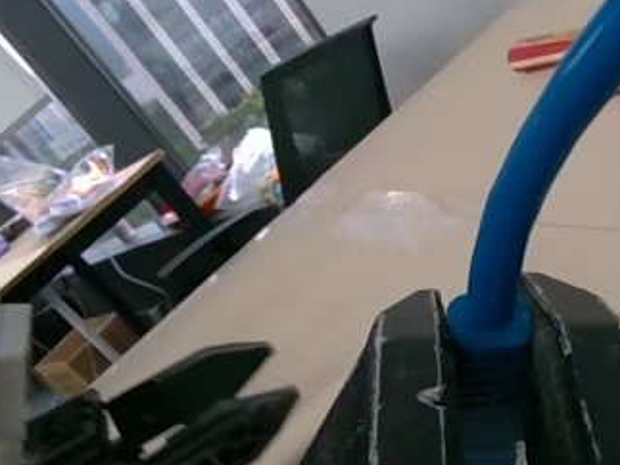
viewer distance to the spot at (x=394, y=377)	7 centimetres
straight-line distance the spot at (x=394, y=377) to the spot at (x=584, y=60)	3 centimetres
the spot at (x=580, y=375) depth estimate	7 centimetres
